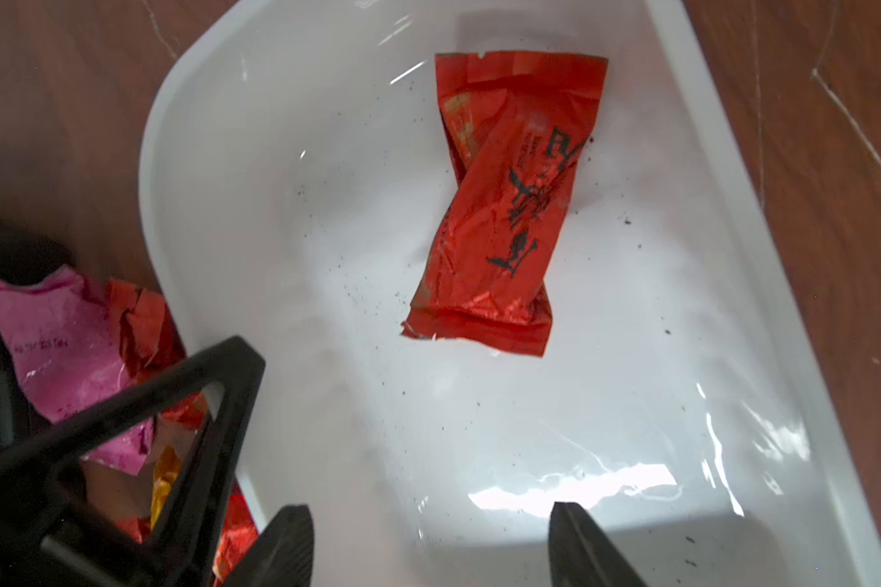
Compared with the jaws, the shallow white plastic tub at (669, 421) is off to the right.
Relative to the jaws and in their own frame, the red bag at (517, 100) is 2.4 cm to the right, 7.5 cm up and 8.3 cm forward.
For the fingertips to be even with the shallow white plastic tub, the arm must advance 6.2 cm.
